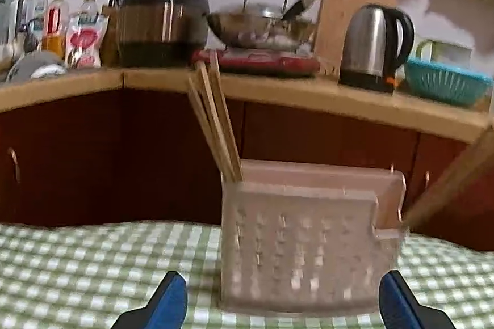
Q1. If the robot turned its wrist camera as little as possible so that the dark rice cooker just slipped out of view, would it turn left or right?
(1) right
(2) left
A1. (1) right

Q2. If the camera pans left, does the dark rice cooker leave the frame later or earlier than whatever is at the centre right now?
(1) later
(2) earlier
A2. (1) later

